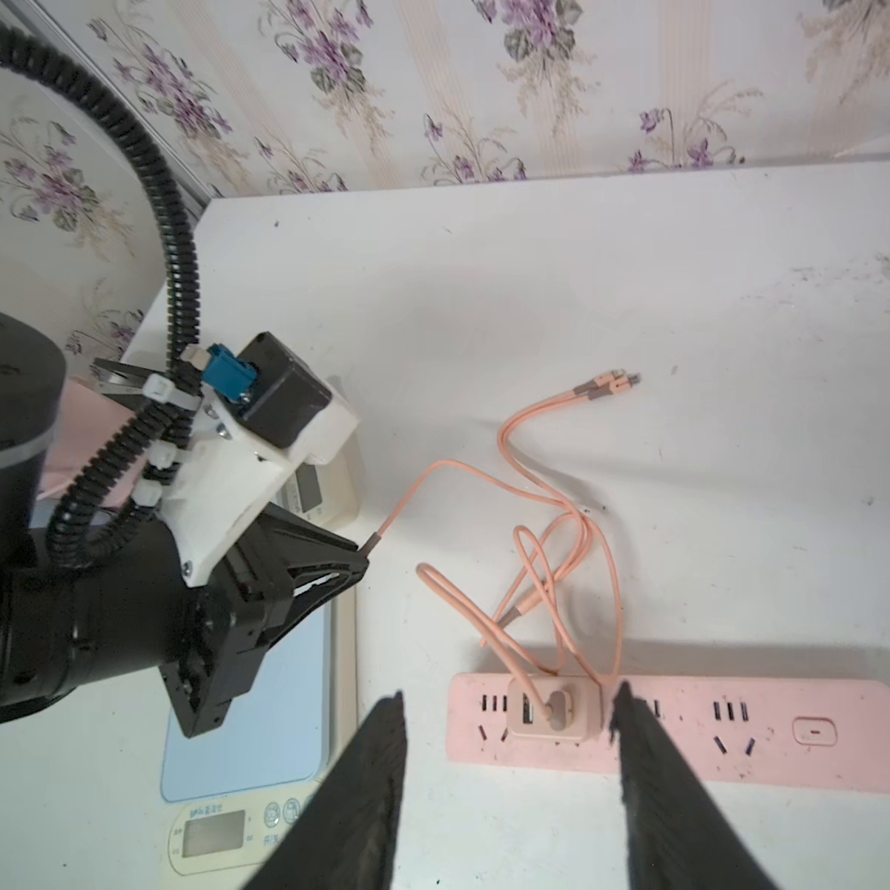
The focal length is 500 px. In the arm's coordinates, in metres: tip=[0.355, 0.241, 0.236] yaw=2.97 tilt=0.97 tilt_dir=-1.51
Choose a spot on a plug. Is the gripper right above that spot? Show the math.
Plug: at (569, 693)
Going straight down, the gripper lands at: (626, 718)
Gap right in the image ≈ -0.026 m
Gap up in the image ≈ 0.012 m
Image right, in the arm's axes = (cos(yaw), sin(yaw)) = (cos(2.97), sin(2.97)) = (-0.985, 0.171)
Image up, in the arm's axes = (-sin(yaw), cos(yaw)) = (-0.171, -0.985)
Move = gap right · image right + gap up · image up = -0.026 · (-0.985, 0.171) + 0.012 · (-0.171, -0.985) = (0.024, -0.016) m
Goal = tip + move = (0.355, 0.241) + (0.024, -0.016) = (0.379, 0.225) m
Distance to move = √(0.024² + (-0.016)²) = 0.029 m
Lined up (within 0.02 m)? 0.029 ≥ 0.02, so no
